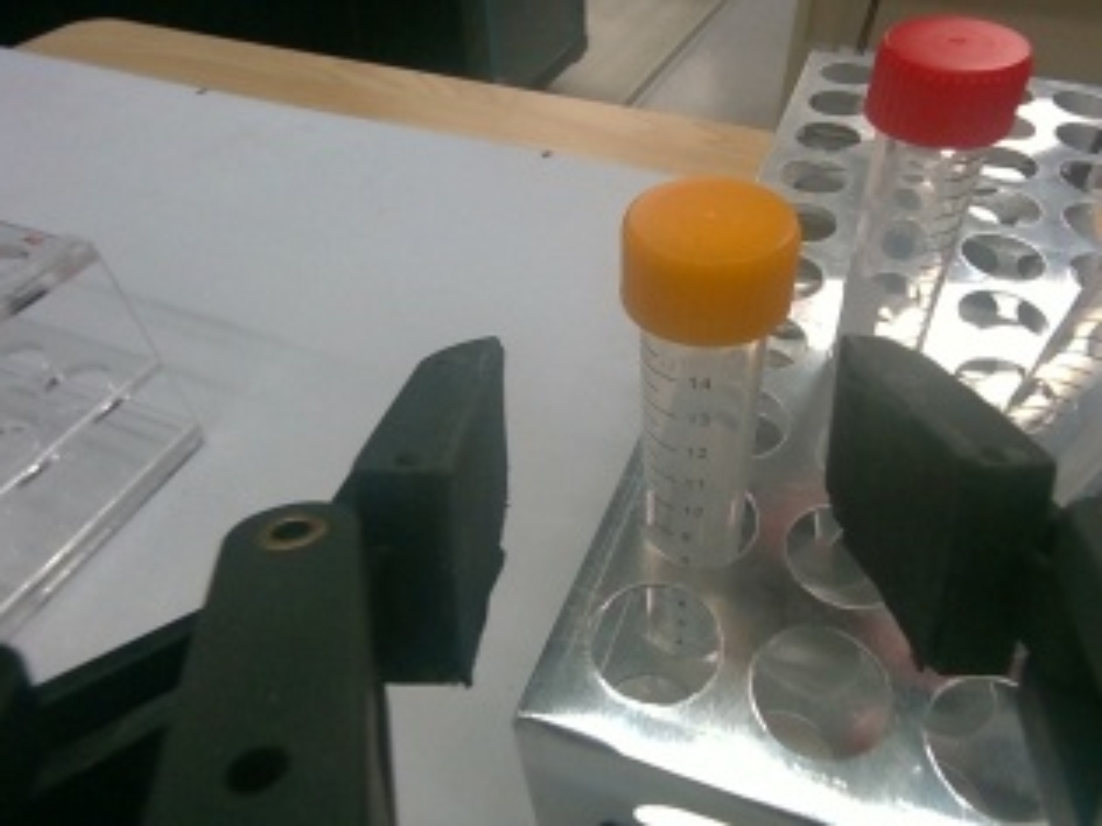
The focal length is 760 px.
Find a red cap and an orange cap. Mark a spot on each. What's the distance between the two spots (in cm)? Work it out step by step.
Red cap: at (953, 64), depth ≈ 10.1 cm
Orange cap: at (711, 229), depth ≈ 8.5 cm
Difference across the image ≈ 4.3 cm
Depth difference = 10.1 − 8.5 = 1.6 cm
Distance = √(difference across the image² + depth difference²) = √(4.3² + 1.6²) = 4.6 cm
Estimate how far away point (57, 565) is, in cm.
19.7
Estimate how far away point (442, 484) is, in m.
0.074
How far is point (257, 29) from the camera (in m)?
1.221
